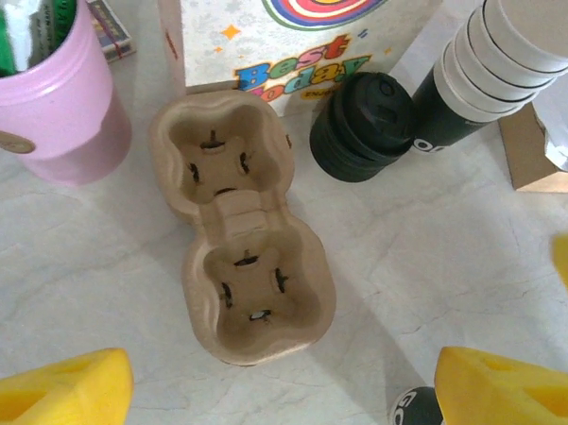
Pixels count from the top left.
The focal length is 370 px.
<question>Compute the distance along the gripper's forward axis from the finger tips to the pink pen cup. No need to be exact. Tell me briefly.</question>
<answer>Roughly 19 cm ahead of the tips.</answer>
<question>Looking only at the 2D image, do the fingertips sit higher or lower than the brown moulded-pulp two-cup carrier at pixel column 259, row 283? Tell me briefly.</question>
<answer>In the 2D image, the fingertips appear lower than the brown moulded-pulp two-cup carrier at pixel column 259, row 283.</answer>
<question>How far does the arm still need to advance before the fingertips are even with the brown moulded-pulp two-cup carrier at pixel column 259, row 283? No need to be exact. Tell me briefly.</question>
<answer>Close to 20 cm.</answer>
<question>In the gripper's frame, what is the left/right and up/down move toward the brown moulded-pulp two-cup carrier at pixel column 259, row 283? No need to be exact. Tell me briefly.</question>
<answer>Move the gripper 2 cm left and 11 cm down.</answer>
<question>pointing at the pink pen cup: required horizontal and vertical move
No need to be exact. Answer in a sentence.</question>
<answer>Move 15 cm left and 3 cm up to align with the pink pen cup.</answer>
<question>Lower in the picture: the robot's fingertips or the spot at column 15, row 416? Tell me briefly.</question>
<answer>In the picture, the spot at column 15, row 416 appears lower than the robot's fingertips.</answer>
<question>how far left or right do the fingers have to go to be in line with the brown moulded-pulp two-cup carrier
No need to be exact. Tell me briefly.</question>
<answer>Should be 2 cm left.</answer>
